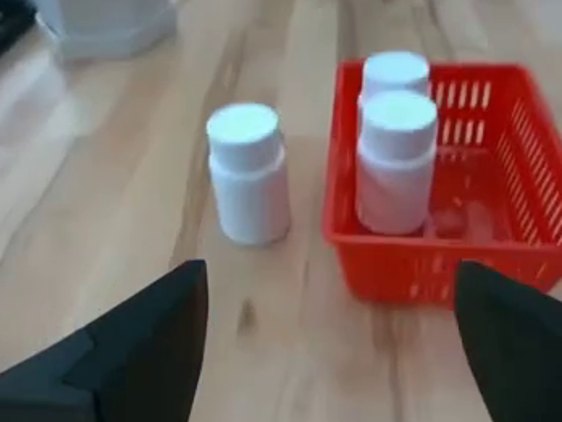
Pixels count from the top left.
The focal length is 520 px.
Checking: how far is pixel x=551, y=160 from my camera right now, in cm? 24.8cm.
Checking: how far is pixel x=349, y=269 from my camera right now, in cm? 24.1cm.
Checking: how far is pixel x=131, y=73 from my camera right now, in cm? 45.2cm.
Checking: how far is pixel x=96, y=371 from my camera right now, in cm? 6.3cm.
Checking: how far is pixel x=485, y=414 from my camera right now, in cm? 21.8cm.
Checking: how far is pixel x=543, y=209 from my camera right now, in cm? 25.1cm.
